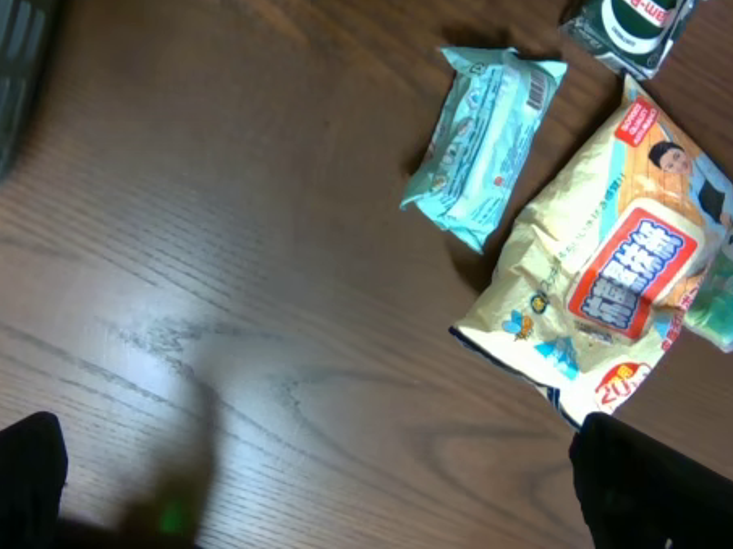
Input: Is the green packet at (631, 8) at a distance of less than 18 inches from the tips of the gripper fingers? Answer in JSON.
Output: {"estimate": true}
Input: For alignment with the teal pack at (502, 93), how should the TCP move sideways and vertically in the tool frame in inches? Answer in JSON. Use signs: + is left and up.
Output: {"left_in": -4, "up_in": 1}
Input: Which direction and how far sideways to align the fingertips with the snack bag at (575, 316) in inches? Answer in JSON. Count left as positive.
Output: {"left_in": -6}
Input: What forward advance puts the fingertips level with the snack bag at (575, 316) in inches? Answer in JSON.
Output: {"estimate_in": 8}
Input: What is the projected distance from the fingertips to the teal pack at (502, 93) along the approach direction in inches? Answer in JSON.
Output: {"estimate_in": 9}
